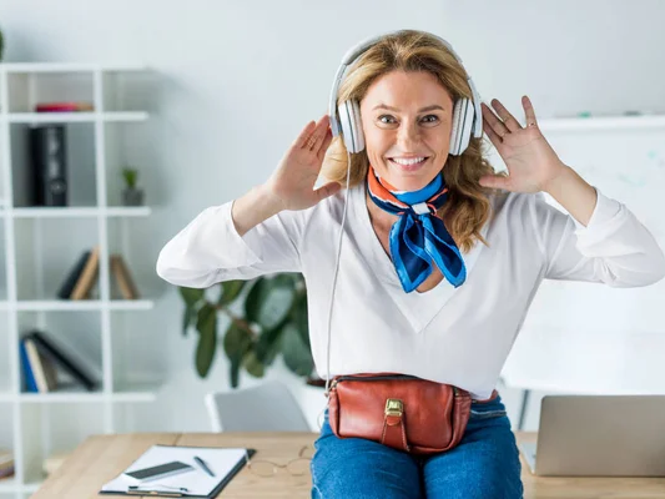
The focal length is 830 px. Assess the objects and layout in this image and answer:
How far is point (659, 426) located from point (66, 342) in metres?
2.53

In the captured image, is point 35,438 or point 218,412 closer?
point 218,412

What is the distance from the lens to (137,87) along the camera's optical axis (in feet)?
11.2

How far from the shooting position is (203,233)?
5.18 ft

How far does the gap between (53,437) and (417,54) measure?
8.84 ft

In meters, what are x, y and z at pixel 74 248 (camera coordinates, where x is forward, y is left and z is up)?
(3.46, 1.08, 0.00)

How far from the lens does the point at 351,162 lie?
1.68m

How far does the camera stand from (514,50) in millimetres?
3310

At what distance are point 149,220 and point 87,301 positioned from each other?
44 centimetres

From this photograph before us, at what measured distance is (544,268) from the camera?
1637 mm

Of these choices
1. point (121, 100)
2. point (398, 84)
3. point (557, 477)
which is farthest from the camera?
point (121, 100)

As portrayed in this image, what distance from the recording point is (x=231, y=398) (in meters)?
2.35

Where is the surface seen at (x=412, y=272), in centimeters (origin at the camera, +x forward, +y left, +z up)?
(156, -15, -4)

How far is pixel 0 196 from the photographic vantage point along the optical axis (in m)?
3.43

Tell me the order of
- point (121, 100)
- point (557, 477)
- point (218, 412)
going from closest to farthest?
point (557, 477)
point (218, 412)
point (121, 100)

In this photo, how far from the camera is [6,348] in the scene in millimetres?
3485

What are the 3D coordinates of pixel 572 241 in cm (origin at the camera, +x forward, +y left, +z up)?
(161, -46, 2)

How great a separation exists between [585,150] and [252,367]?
4.94 feet

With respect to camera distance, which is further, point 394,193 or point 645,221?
point 645,221

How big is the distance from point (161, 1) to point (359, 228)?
2131mm

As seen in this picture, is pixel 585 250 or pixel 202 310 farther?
pixel 202 310

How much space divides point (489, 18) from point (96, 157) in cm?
166

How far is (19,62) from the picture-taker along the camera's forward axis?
3.38 m
